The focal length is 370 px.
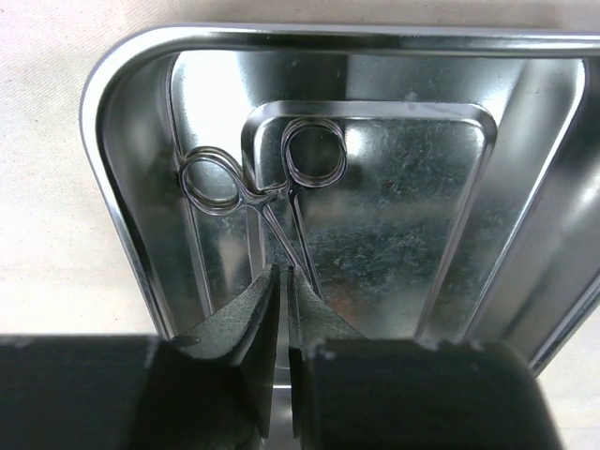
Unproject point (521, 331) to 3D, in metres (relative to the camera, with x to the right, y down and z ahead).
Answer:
(0.099, 0.045, 0.162)

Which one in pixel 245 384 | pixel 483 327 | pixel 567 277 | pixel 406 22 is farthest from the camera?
pixel 483 327

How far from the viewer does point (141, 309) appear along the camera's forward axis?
0.199m

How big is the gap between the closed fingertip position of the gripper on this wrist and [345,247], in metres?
0.035

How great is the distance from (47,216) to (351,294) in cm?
14.6

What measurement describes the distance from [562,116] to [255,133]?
0.111 m

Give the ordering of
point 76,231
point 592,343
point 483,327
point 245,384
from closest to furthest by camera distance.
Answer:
point 245,384 → point 76,231 → point 483,327 → point 592,343

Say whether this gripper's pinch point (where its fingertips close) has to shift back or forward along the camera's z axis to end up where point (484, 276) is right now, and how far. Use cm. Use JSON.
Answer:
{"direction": "forward", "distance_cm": 3.4}

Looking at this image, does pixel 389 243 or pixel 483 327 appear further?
pixel 483 327

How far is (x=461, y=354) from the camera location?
0.032 metres

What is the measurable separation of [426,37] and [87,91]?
0.076 meters

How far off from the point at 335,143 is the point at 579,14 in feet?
0.272

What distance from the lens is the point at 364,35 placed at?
79 millimetres

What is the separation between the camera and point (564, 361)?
234 millimetres

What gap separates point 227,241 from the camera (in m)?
0.169

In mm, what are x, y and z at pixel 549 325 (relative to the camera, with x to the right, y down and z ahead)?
(101, 39, 146)

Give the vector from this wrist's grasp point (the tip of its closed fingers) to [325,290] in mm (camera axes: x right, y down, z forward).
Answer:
(19, 14, 39)

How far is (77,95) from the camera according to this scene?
125mm

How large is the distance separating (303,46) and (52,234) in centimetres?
14.6

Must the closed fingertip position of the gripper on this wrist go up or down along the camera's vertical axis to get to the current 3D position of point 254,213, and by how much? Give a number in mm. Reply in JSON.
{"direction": "up", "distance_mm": 24}

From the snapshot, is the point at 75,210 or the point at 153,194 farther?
the point at 75,210

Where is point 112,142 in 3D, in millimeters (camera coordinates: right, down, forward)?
(-50, -23, 99)

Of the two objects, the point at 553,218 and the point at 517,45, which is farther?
the point at 553,218

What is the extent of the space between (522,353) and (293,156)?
0.434ft

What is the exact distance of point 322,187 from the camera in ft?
0.485

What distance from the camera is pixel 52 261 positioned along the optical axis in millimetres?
175

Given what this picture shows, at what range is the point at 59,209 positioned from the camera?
0.510 ft
